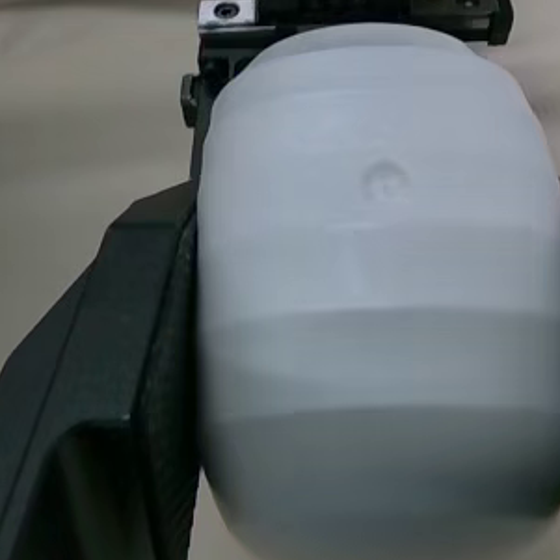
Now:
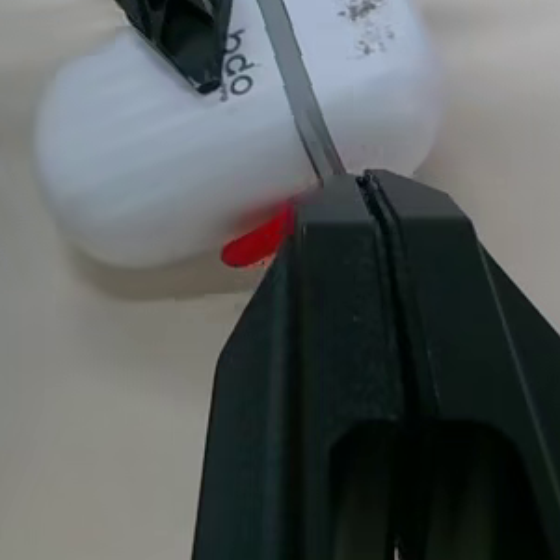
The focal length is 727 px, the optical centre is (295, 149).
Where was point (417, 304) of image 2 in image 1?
on the gripper
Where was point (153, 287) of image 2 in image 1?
hidden
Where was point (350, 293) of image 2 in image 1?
on the gripper
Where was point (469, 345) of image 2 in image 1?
on the gripper
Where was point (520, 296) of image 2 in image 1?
on the gripper
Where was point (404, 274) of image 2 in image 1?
on the gripper
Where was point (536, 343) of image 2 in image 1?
on the gripper
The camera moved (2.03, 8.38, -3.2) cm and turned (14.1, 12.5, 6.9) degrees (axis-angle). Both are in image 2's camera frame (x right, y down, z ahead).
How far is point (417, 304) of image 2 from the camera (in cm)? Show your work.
In image 1: it moves with the camera, so can't triangulate
Depth: about 6.5 cm
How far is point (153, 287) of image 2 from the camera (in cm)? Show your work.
In image 1: hidden, so can't triangulate
Depth: about 18.7 cm
